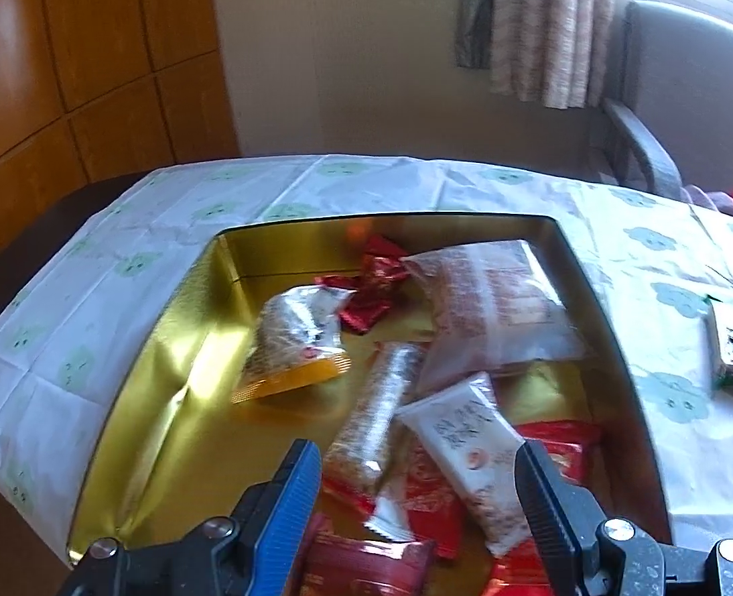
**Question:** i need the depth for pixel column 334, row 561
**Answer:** 5.7 in or so.

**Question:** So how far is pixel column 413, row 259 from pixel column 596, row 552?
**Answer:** 9.4 in or so.

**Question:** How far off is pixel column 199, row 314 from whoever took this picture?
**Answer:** Estimated at 11.8 in.

